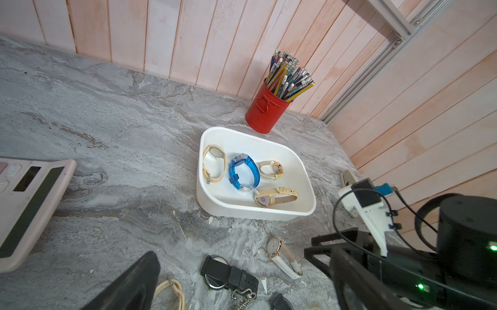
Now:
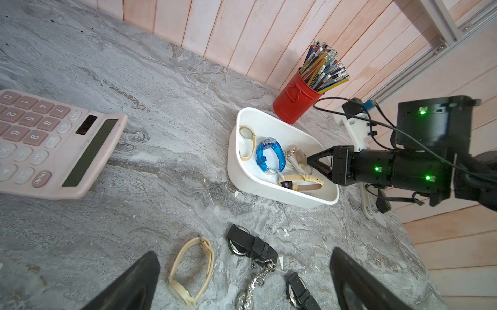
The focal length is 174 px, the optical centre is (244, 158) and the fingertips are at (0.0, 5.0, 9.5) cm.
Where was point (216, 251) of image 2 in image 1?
[190, 290]
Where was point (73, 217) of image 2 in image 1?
[14, 289]
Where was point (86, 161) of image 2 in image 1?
[24, 222]
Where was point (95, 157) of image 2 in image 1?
[35, 215]
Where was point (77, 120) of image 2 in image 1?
[15, 175]
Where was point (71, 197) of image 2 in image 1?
[4, 270]
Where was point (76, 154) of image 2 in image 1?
[13, 216]
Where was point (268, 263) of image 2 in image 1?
[247, 294]
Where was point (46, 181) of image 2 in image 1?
out of view
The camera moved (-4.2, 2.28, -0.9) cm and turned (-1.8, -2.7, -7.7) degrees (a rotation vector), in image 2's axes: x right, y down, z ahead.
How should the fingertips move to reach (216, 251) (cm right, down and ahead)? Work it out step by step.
Match in image 1: (190, 290)
Lens distortion: small
With the camera's turn undone = (190, 290) rotated by (1.8, 2.7, 7.7) degrees = (184, 272)
Shift in x = 184 − 216 = -32 px
Pixels from centre = 184 − 244 = -60 px
Depth = (focal length × move right − pixels from centre × move ahead) ÷ shift = (174 × (-4.2) − (-60) × (-0.9)) ÷ (-32) = (-730.8 − 54) ÷ (-32) = -784.8 ÷ (-32) = 24.5 cm
Right of the camera ≈ -3.9 cm
Down from the camera ≈ 12.3 cm
From the fingertips = (right, down, depth) − fingertips = (-3.9, 12.3, 24.5) − (0.0, 5.0, 9.5) = (-3.9, 7.3, 15.0) cm
Is that point where the fingertips would close? no
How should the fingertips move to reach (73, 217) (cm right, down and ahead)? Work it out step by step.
Match in image 1: (14, 289)
Lens distortion: small
With the camera's turn undone = (14, 289) rotated by (1.8, 2.7, 7.7) degrees = (26, 245)
Shift in x = 26 − 73 = -47 px
Pixels from centre = 26 − 244 = -218 px
Depth = (focal length × move right − pixels from centre × move ahead) ÷ shift = (174 × (-4.2) − (-218) × (-0.9)) ÷ (-47) = (-730.8 − 196.2) ÷ (-47) = -927 ÷ (-47) = 19.7 cm
Right of the camera ≈ -19.4 cm
Down from the camera ≈ 6.3 cm
From the fingertips = (right, down, depth) − fingertips = (-19.4, 6.3, 19.7) − (0.0, 5.0, 9.5) = (-19.4, 1.3, 10.2) cm
Is that point where the fingertips would close? no
